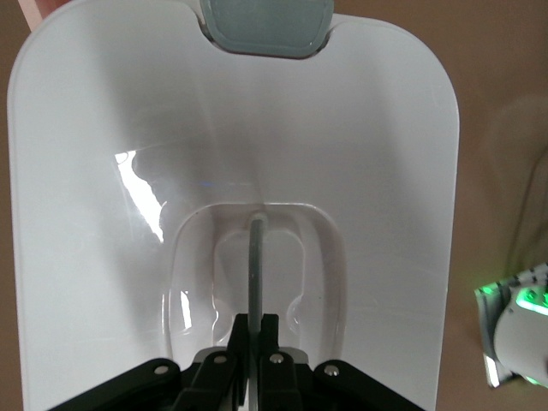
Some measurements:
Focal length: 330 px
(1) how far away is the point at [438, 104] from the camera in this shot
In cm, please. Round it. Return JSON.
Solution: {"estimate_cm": 18}
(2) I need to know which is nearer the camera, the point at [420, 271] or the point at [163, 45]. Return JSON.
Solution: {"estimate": "point at [163, 45]"}
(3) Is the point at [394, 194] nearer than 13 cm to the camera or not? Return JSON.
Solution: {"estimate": false}
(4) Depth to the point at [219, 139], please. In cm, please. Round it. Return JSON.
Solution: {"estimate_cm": 18}
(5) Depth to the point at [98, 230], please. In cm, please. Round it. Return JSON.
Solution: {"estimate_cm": 17}
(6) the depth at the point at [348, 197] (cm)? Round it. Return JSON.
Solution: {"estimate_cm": 19}
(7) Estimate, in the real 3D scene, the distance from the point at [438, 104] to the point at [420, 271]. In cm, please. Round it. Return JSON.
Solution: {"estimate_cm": 10}
